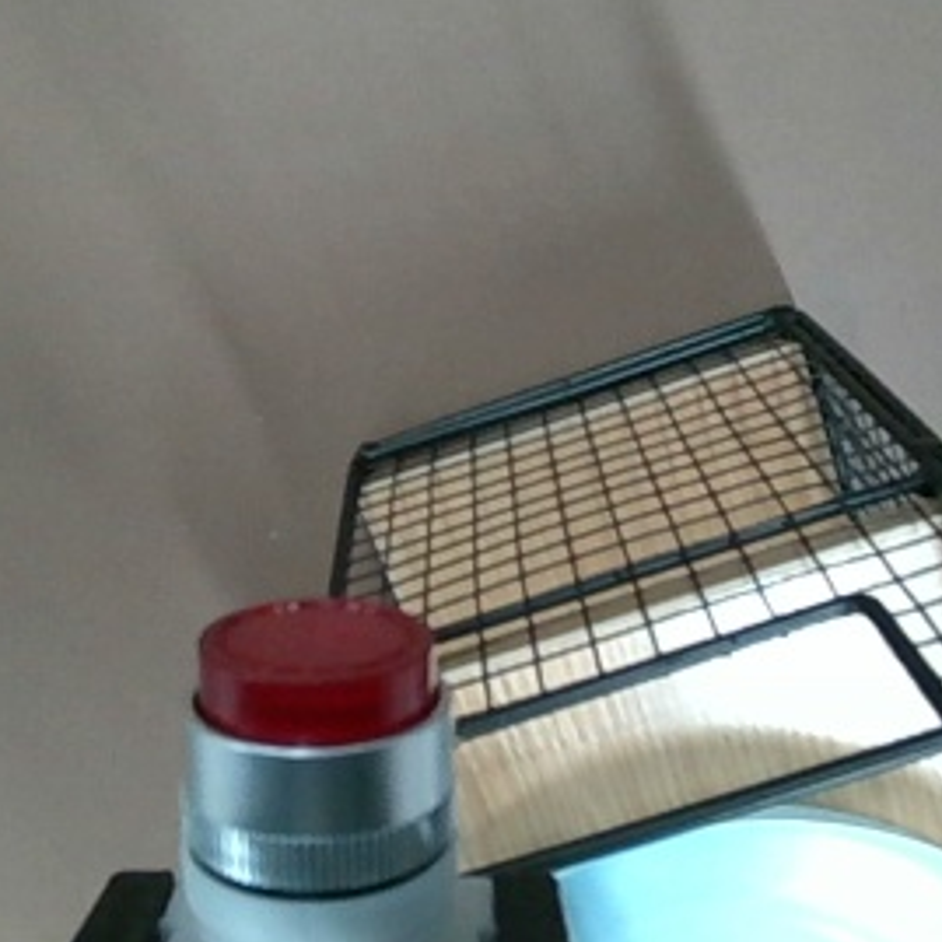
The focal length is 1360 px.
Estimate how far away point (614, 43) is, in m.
0.422
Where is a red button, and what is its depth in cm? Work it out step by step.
Position in the image: (306, 670)
Endpoints: (201, 672), (435, 672)
Size in the image = 435 - 201 = 234 px
Actual size ~ 2.3 cm
Depth = focal length * actual size / size in the image = 1360 * 2.3 / 234 = 13.4 cm
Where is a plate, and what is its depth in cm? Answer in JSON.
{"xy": [810, 940], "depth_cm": 34.0}
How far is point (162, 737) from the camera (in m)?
0.509
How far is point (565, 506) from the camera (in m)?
0.372
